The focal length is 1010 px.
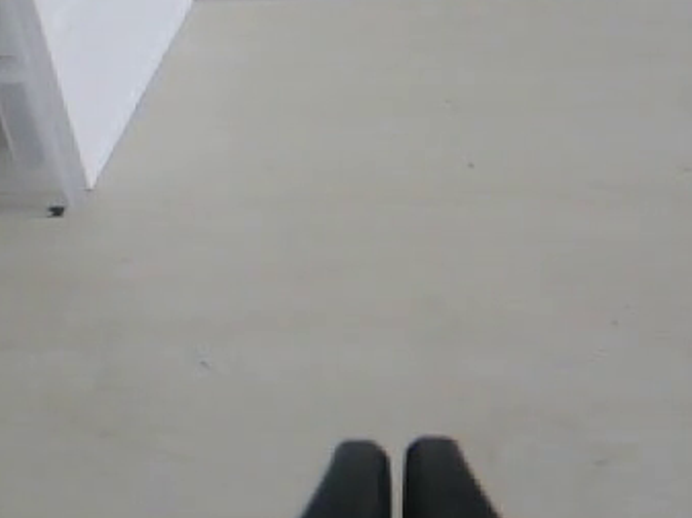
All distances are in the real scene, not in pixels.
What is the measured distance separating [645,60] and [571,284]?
0.21 meters

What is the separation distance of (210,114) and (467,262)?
0.20 meters

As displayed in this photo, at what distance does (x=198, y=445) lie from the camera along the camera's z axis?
0.36 m

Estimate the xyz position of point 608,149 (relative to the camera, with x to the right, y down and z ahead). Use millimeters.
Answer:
(131, -55, 497)

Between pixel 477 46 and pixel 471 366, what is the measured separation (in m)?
0.28

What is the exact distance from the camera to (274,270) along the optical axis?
44.4cm

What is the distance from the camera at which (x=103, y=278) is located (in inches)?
17.78

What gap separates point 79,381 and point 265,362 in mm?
72

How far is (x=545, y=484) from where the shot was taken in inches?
13.15

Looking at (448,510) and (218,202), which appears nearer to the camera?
(448,510)

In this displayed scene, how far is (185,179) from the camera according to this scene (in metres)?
0.51

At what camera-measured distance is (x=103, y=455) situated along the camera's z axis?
36.6 centimetres

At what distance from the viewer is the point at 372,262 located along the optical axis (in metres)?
0.44

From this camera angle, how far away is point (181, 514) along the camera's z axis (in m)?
0.34

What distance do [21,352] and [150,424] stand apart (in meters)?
0.07

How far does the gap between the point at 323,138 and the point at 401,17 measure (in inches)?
6.01

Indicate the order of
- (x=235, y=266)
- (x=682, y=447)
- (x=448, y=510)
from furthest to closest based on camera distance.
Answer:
(x=235, y=266)
(x=682, y=447)
(x=448, y=510)

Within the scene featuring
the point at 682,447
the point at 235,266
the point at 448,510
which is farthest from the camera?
the point at 235,266

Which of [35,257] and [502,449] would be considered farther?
[35,257]

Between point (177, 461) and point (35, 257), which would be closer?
point (177, 461)

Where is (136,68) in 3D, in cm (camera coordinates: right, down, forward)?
(-11.8, -10.7, 57.8)

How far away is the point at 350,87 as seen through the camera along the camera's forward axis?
22.71 inches

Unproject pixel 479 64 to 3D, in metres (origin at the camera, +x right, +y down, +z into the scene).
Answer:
(0.078, -0.113, 0.584)
